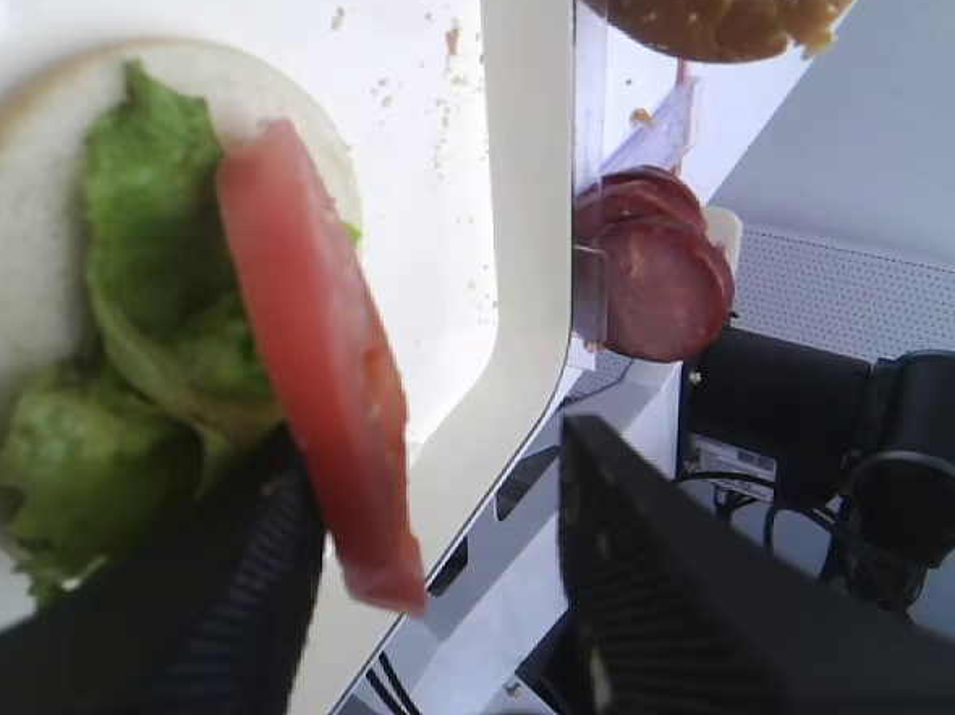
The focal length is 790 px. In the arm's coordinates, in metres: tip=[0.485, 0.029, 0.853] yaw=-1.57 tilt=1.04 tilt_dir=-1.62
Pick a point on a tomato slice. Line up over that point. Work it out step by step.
Tomato slice: at (319, 335)
Where the gripper would land: (268, 411)
Offset right in the image ≈ -0.015 m, ignoring height (the point only appears right of the landing spot because of the viewpoint)
Offset up in the image ≈ 0.027 m
Image right, in the arm's axes = (cos(yaw), sin(yaw)) = (cos(-1.57), sin(-1.57)) = (0.001, -1.000)
Image up, in the arm's axes = (-sin(yaw), cos(yaw)) = (1.000, 0.001)
Move = offset right * image right + offset up * image up = -0.015 * (0.001, -1.000) + 0.027 * (1.000, 0.001) = (0.027, 0.015) m
New position = tip + move = (0.485, 0.029) + (0.027, 0.015) = (0.512, 0.044) m
Length of the move = sqrt(0.027^2 + 0.015^2) = 0.031 m
Lined up to begin with (within 0.02 m)? 0.031 >= 0.02, so no
